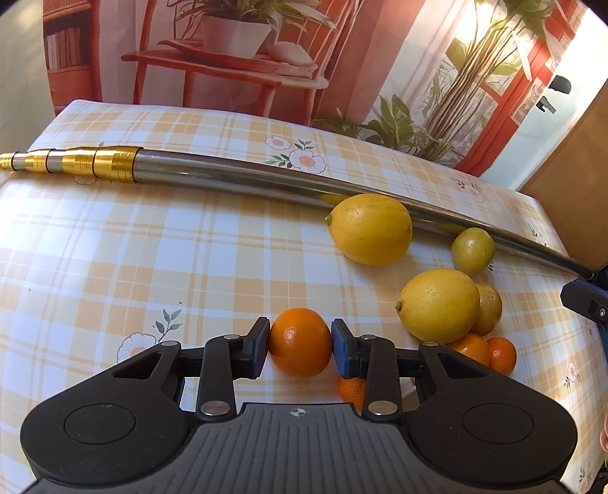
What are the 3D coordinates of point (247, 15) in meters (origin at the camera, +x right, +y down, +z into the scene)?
(-0.098, -0.462, 0.390)

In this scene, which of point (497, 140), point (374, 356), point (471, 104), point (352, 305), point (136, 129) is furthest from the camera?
point (497, 140)

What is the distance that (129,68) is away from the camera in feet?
1.483

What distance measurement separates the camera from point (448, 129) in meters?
0.574

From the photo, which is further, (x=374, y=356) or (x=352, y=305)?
(x=352, y=305)

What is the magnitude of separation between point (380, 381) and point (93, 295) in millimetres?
176

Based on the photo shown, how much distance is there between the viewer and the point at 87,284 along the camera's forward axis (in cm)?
15.2

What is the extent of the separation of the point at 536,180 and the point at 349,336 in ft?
2.287

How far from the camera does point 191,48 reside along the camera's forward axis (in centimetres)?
44.2

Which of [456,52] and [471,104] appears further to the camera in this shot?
[471,104]

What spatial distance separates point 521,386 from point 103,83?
0.805 meters

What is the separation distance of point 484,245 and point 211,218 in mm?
242

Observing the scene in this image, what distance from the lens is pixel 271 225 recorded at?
0.221 meters

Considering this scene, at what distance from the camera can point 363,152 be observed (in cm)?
32.6

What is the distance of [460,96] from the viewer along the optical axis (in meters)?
0.499

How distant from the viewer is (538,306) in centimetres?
27.0

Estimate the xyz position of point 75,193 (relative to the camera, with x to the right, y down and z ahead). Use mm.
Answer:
(-191, -54, 183)

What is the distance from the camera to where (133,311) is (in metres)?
0.155

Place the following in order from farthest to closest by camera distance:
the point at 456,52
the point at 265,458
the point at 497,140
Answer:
the point at 497,140, the point at 456,52, the point at 265,458

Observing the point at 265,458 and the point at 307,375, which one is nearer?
the point at 265,458

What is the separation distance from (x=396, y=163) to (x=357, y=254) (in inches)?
7.88

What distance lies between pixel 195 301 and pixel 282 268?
6.5cm

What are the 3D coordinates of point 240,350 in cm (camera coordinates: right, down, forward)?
(-2.2, 3.6, 10.4)
